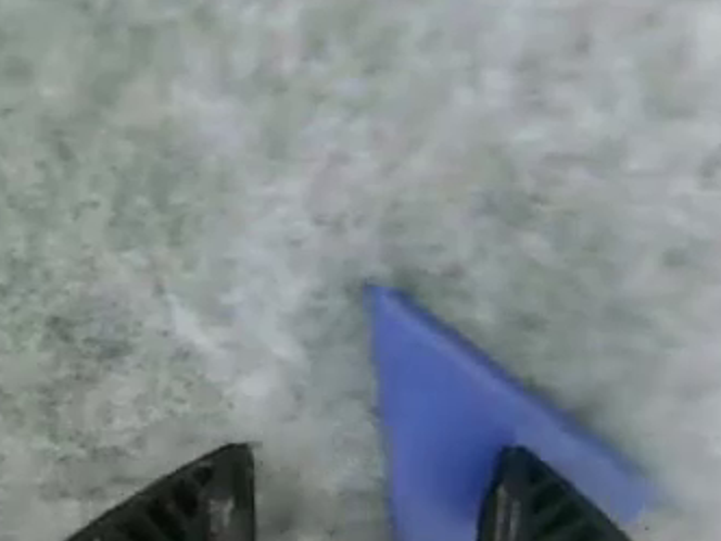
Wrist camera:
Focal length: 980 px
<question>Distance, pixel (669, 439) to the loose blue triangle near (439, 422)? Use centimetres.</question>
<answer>It comes to 4.9 cm.</answer>
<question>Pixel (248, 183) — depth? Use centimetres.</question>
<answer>Close to 14.0 cm.</answer>
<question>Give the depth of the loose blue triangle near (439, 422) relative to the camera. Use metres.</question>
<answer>0.143 m, roughly.</answer>
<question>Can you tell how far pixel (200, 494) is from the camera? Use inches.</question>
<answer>I'd estimate 4.4 in.</answer>
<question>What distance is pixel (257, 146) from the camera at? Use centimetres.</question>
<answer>Pixel (257, 146) sits about 13.9 cm away.</answer>
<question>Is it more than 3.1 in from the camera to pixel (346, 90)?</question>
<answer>yep</answer>
